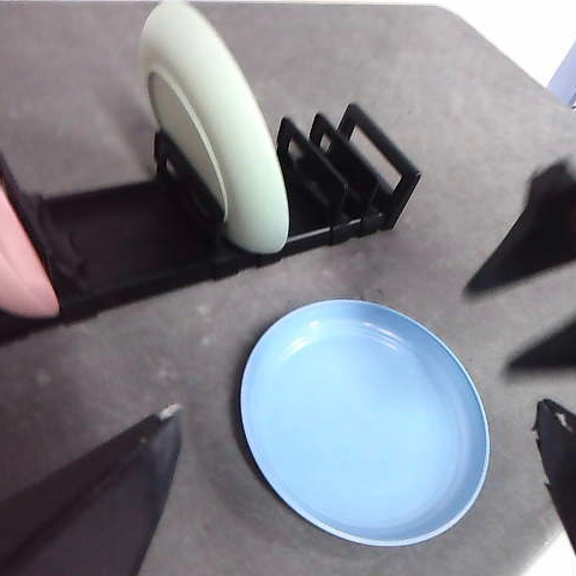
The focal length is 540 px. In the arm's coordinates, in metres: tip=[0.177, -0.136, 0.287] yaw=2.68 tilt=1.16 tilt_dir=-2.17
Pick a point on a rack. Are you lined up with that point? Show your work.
Rack: pixel (111, 239)
Going straight down, the gripper lands: below the picture
Error right in the picture ≈ -0.142 m
Error up in the picture ≈ 0.287 m
Picture right, in the arm's axes = (cos(yaw), sin(yaw)) = (cos(2.68), sin(2.68)) = (-0.895, 0.445)
Picture up, in the arm's axes = (-sin(yaw), cos(yaw)) = (-0.445, -0.895)
Move = error right * picture right + error up * picture up = -0.142 * (-0.895, 0.445) + 0.287 * (-0.445, -0.895) = (-0.001, -0.320) m
New position = tip + move = (0.177, -0.136) + (-0.001, -0.320) = (0.176, -0.456) m
Distance to move = sqrt((-0.001)^2 + (-0.320)^2) = 0.320 m
Lined up (within 0.02 m)? 0.320 >= 0.02, so no
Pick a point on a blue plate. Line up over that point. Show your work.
Blue plate: pixel (364, 479)
Going straight down, the gripper lands: below the picture
Error right in the picture ≈ 0.084 m
Error up in the picture ≈ 0.117 m
Picture right, in the arm's axes = (cos(yaw), sin(yaw)) = (cos(2.68), sin(2.68)) = (-0.895, 0.445)
Picture up, in the arm's axes = (-sin(yaw), cos(yaw)) = (-0.445, -0.895)
Move = error right * picture right + error up * picture up = 0.084 * (-0.895, 0.445) + 0.117 * (-0.445, -0.895) = (-0.127, -0.067) m
New position = tip + move = (0.177, -0.136) + (-0.127, -0.067) = (0.050, -0.203) m
Distance to move = sqrt((-0.127)^2 + (-0.067)^2) = 0.144 m
Lined up before the move (within 0.02 m)? 0.144 >= 0.02, so no
